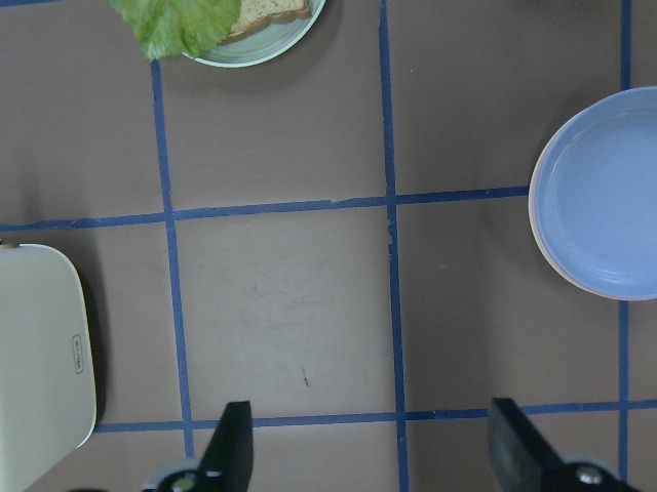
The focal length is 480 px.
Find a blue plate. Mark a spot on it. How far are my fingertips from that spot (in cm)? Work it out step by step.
Where the fingertips would meet: pixel (368, 418), depth: about 16.0 cm
Blue plate: pixel (593, 179), depth: about 48.5 cm
Ahead = object depth - fingertip depth = 48.5 - 16.0 = 32.5 cm
Right of the fingertips: about 25.6 cm
Down from the fingertips: about -12.7 cm
Total distance = sqrt(ahead^2 + right^2 + down^2) = sqrt(32.5^2 + 25.6^2 + (-12.7)^2) = 43.3 cm
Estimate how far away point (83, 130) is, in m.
0.512
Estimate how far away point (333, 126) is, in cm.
50.0
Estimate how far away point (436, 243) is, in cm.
50.7
